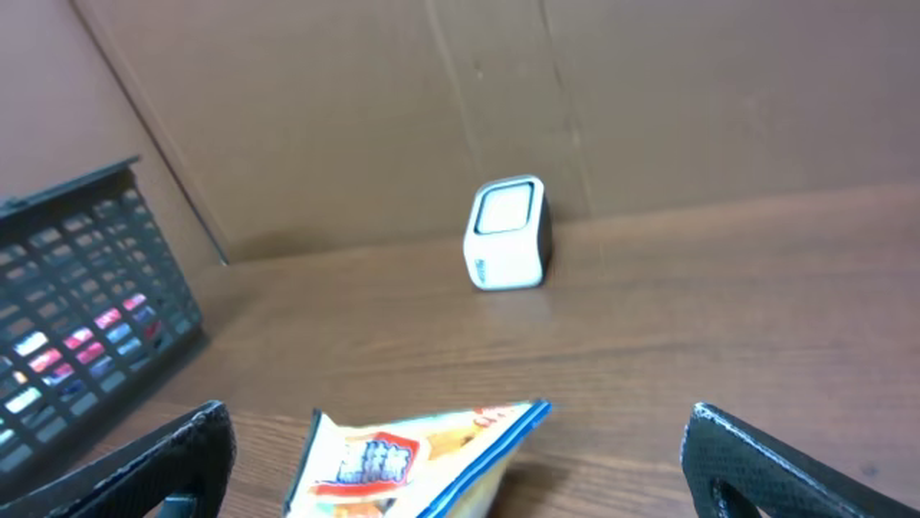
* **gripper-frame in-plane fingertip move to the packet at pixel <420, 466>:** Left 2.3 cm; down 16.5 cm.
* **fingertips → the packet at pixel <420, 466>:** 21.5 cm.
